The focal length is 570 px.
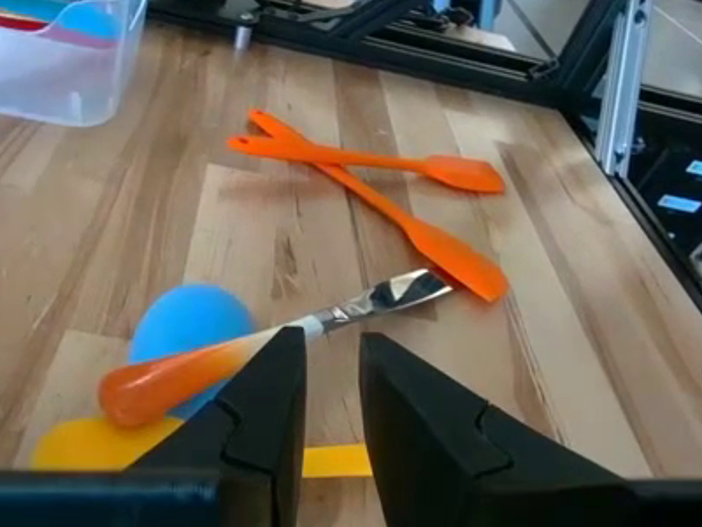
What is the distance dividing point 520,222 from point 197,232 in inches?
8.68

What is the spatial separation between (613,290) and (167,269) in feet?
0.887

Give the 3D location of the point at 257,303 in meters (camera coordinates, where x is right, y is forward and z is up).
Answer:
(-0.046, 0.274, -0.019)

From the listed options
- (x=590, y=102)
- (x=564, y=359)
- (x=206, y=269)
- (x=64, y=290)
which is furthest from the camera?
(x=590, y=102)

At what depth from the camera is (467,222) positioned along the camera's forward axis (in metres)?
0.381

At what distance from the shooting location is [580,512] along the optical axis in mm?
42

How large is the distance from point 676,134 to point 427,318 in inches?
17.10

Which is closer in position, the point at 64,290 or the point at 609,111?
the point at 64,290

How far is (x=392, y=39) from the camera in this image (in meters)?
0.561

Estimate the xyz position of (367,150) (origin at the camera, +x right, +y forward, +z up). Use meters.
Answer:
(0.011, 0.415, 0.081)

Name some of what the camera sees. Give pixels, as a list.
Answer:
- orange-handled knife (239,353)

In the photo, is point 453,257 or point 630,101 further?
point 630,101

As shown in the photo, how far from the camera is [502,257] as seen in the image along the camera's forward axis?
363 mm

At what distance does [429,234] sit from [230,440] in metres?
0.288

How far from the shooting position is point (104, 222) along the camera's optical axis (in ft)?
0.921

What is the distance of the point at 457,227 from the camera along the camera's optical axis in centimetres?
37.4

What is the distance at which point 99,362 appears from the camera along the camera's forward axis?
8.76 inches

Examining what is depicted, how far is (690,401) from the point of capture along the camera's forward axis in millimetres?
317
